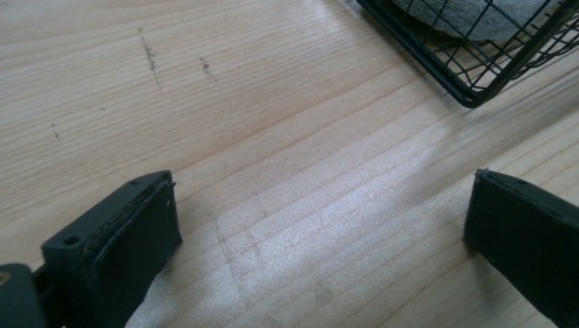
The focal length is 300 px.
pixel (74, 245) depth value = 5.1 cm
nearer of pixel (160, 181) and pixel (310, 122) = Pixel (160, 181)
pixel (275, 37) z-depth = 13.9 cm
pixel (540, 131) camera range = 11.3 cm
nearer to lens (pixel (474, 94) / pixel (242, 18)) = Pixel (474, 94)
